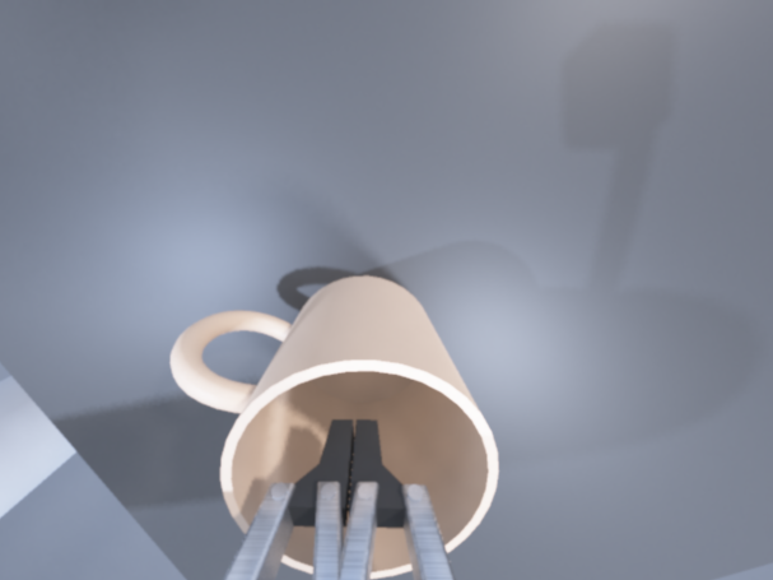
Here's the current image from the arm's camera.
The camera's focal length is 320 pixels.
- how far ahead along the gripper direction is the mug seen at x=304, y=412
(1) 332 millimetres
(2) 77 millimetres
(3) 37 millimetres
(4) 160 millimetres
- (3) 37 millimetres
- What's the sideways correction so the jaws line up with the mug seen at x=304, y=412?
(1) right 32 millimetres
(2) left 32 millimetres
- (2) left 32 millimetres
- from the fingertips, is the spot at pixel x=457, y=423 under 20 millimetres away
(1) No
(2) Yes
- (1) No
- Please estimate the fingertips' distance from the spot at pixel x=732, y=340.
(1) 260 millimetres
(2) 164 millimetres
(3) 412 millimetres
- (1) 260 millimetres
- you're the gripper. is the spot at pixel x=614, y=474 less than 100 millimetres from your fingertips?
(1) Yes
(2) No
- (2) No
